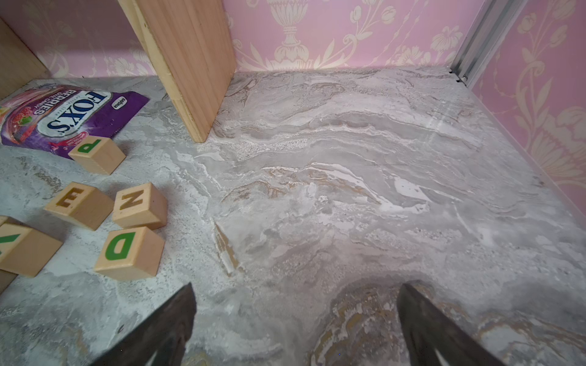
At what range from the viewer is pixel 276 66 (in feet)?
1.310

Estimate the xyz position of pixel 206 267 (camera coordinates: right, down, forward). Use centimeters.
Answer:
(-7.4, 7.0, 17.5)

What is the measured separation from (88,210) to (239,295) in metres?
0.161

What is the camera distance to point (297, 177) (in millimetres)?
228

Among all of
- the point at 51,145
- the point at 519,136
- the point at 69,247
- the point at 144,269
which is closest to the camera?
the point at 144,269

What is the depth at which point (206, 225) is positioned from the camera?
0.197 meters

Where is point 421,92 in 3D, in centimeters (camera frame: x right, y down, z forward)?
(19.8, -12.5, 31.6)

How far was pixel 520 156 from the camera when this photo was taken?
0.763 feet

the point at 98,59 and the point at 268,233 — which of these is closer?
the point at 268,233

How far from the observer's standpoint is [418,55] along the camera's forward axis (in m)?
0.390

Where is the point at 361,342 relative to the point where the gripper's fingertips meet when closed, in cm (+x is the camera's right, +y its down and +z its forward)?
(4.6, 5.4, 4.6)

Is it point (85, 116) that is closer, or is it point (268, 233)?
point (268, 233)

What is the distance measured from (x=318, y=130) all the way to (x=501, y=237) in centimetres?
20.7

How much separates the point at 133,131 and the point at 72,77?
0.980 ft

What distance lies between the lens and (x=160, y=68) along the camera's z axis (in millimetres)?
196

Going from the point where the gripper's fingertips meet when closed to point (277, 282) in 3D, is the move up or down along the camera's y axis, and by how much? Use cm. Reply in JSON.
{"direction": "down", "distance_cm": 2.7}

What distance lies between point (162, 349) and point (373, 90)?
35.9cm

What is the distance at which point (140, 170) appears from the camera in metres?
0.243

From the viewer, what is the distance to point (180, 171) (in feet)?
0.787

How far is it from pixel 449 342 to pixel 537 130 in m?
0.388

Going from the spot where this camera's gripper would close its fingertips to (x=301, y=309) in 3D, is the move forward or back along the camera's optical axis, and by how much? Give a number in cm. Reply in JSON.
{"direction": "forward", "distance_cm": 5.9}

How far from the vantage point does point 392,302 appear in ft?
0.507

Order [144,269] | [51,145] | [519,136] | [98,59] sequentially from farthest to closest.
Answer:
1. [98,59]
2. [519,136]
3. [51,145]
4. [144,269]

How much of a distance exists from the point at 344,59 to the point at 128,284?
1.437ft

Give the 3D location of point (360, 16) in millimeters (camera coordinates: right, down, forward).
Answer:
(113, -255, 344)

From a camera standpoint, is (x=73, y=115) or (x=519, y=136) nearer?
(x=73, y=115)

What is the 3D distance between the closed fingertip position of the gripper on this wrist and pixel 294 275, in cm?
7.7
